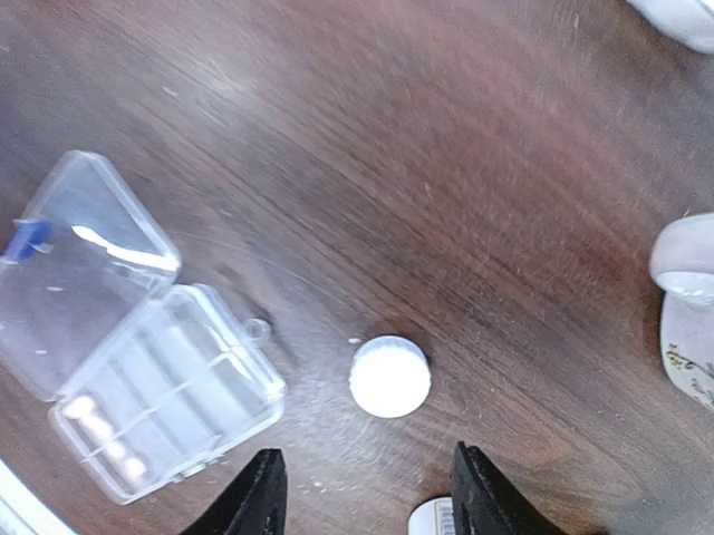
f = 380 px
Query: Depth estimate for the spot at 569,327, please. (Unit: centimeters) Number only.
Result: 14.0
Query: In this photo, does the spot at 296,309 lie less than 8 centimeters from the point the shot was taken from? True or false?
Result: false
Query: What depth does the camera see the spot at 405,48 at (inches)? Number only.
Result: 5.1
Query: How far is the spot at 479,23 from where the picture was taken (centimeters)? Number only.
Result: 12.7
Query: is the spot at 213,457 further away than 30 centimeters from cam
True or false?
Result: false
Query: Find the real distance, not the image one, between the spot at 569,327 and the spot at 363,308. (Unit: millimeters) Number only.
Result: 86
